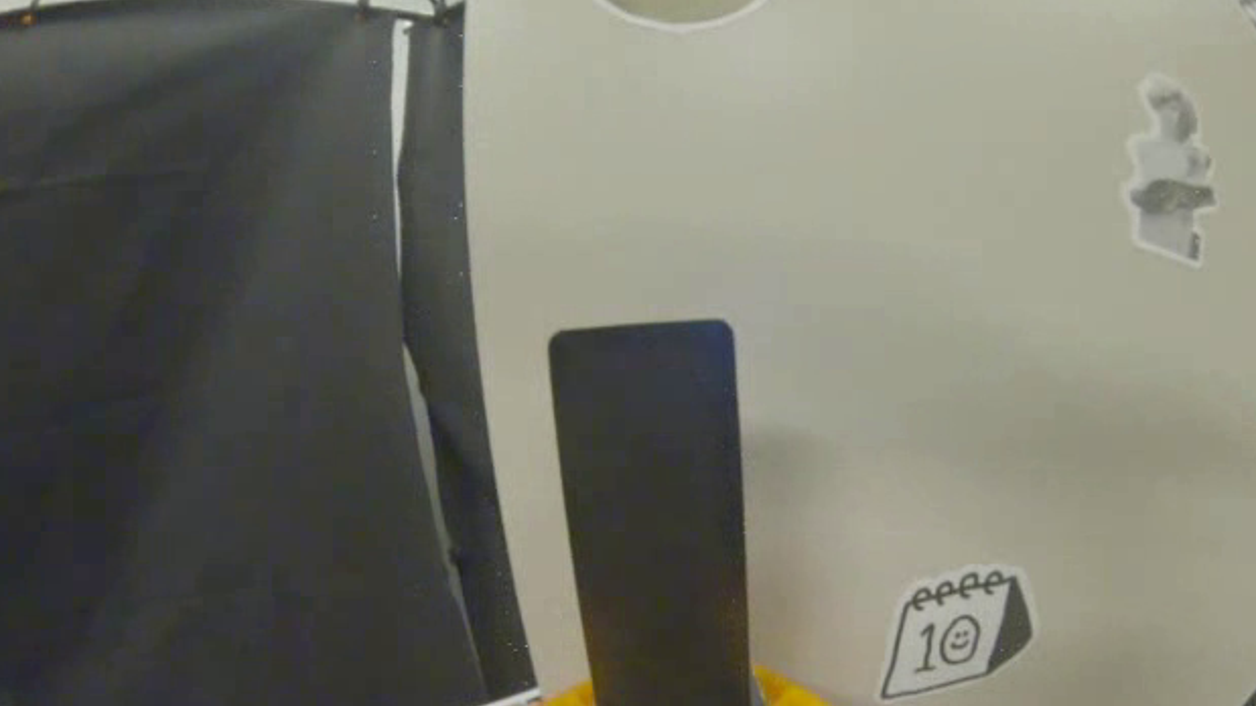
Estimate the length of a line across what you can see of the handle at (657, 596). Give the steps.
Real size ≈ 3.0 cm
Edge pixels: (580, 600), (746, 592)
Size in pixels = √((746 − 580)² + (600 − 592)²) = 166 px
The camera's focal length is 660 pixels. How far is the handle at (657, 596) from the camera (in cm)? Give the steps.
Distance from the camera = focal length × real size / size in pixels = 660 × 3.0 / 166 = 11.9 cm
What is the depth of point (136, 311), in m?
0.742
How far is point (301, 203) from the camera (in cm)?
97.4
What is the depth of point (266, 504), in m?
0.937
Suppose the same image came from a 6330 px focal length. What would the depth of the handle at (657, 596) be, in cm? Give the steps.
Distance from the camera = focal length × real size / size in pixels = 6330 × 3.0 / 166 = 114.4 cm
